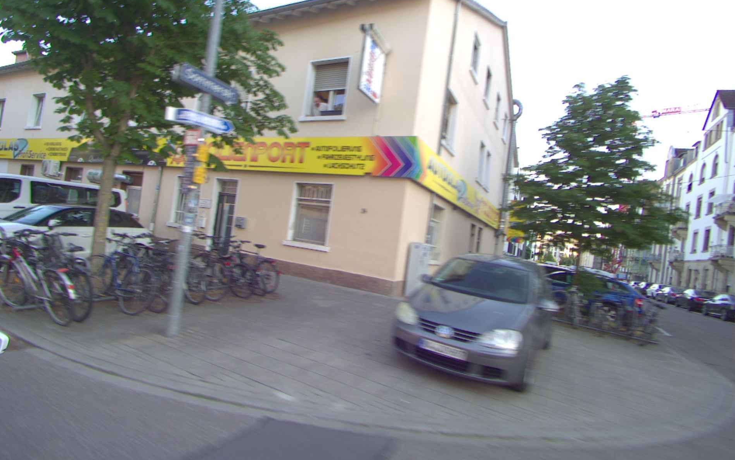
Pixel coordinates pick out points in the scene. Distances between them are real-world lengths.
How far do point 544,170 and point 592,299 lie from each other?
4060mm

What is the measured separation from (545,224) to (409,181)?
452cm

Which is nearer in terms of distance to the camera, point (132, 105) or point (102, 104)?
point (132, 105)

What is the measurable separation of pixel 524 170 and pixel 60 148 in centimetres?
1971

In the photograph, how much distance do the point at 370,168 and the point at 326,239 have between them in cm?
226

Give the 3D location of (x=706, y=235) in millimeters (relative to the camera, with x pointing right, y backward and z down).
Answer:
(32110, -36275, 550)

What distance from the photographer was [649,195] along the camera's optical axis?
1063cm

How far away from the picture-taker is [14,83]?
20.8 m

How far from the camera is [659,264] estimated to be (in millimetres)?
49111

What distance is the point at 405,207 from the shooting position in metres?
9.88

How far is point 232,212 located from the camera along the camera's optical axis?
12.9 metres

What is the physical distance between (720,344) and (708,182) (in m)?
35.0

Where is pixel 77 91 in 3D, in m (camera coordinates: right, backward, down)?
(-6.16, -8.22, -2.84)

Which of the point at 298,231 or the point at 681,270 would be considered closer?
the point at 298,231

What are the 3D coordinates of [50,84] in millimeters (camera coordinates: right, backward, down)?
(-6413, -7812, -2820)

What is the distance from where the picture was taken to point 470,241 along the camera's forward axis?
17472 mm

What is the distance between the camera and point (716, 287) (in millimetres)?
32915

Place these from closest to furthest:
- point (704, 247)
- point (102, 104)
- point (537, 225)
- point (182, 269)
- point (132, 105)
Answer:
point (182, 269) < point (132, 105) < point (102, 104) < point (537, 225) < point (704, 247)

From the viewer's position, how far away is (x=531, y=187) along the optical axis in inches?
497

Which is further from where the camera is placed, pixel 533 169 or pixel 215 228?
pixel 215 228

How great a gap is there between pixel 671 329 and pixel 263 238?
1416 cm

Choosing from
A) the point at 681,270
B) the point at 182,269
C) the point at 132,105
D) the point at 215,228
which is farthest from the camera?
the point at 681,270

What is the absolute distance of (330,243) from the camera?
10676 mm
